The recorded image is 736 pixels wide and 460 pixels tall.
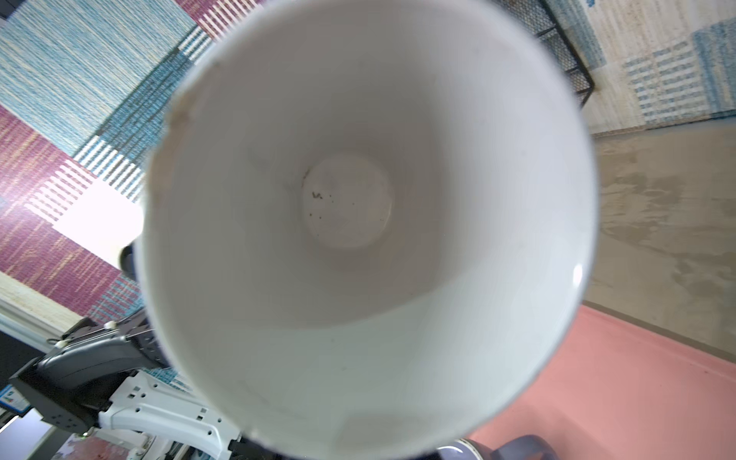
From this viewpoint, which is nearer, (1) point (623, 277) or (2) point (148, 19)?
(1) point (623, 277)

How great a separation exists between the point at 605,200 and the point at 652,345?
0.20m

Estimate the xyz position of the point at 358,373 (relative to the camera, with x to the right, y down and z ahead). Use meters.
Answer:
(-0.001, 0.033, 0.062)

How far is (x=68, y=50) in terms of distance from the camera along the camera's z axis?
542 millimetres

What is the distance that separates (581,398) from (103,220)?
908 millimetres

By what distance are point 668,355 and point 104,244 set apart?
96.2 centimetres

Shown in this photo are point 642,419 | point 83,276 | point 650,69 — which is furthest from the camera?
point 83,276

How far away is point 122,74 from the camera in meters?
0.57

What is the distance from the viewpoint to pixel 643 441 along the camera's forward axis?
0.697 feet

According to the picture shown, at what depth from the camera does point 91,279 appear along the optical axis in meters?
0.61

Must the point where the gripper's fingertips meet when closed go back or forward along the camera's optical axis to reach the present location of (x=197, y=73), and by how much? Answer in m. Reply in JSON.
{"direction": "back", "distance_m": 0.051}

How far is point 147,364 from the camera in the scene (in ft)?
0.96

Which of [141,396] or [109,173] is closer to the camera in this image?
[141,396]

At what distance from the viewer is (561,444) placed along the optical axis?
24.6 centimetres

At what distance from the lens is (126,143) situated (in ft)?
1.94

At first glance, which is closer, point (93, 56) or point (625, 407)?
point (625, 407)

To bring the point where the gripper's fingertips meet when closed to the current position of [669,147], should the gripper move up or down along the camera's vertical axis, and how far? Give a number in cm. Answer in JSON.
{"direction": "up", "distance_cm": 15.2}

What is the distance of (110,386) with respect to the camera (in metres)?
0.39

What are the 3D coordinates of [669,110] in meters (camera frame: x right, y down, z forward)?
(0.446, -0.158, 0.376)

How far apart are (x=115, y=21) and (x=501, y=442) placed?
97.4cm

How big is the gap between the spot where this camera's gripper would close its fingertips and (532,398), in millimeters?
297

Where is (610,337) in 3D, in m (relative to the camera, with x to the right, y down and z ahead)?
(0.256, 0.108, 0.268)

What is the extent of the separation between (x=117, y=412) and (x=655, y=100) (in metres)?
0.89

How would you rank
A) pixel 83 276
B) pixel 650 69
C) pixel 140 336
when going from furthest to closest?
pixel 83 276, pixel 650 69, pixel 140 336

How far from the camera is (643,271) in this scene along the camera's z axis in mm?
284

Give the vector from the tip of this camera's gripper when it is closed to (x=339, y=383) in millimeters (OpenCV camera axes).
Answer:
(-4, -17, -35)
